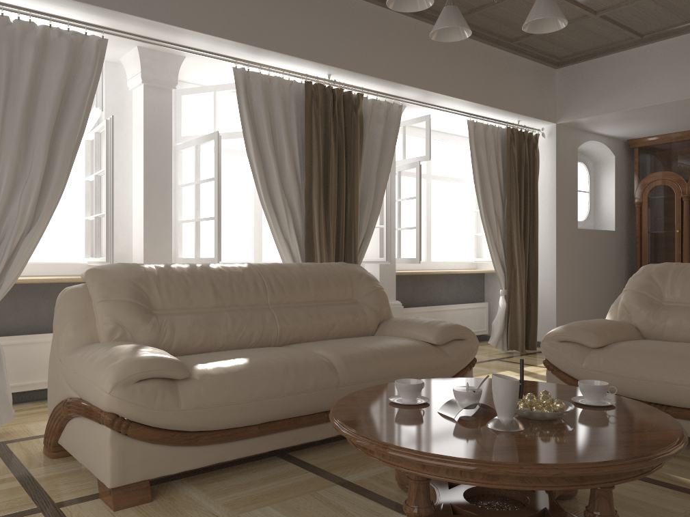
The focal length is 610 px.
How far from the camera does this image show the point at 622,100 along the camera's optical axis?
18.5 feet

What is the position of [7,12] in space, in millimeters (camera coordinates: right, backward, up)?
(-1890, -3398, 1378)

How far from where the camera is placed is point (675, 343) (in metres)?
3.15

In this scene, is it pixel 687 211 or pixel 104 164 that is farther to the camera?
pixel 687 211

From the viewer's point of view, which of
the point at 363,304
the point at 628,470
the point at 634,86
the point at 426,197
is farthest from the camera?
the point at 426,197

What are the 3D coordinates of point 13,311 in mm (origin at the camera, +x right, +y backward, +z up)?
(-2112, -3857, -339)

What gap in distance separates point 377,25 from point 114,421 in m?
3.56

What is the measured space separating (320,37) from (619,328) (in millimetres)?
2743

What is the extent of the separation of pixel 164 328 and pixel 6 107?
1504 mm

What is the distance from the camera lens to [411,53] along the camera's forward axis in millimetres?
4851

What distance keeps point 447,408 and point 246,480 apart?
38.3 inches

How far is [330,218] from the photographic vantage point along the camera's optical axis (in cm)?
441

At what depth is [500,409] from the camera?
188 cm

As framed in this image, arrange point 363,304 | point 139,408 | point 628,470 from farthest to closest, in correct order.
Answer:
point 363,304
point 139,408
point 628,470

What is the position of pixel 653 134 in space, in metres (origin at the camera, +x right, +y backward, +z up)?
(3.41, -6.69, 1.37)

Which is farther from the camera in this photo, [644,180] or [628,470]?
[644,180]

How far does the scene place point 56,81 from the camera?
10.9 feet

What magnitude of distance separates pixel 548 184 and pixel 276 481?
475 cm

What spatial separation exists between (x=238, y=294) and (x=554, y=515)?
6.13 ft

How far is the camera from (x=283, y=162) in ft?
14.1

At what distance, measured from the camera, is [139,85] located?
13.3 feet

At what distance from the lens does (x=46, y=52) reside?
10.9 feet

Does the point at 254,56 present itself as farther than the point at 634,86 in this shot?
No
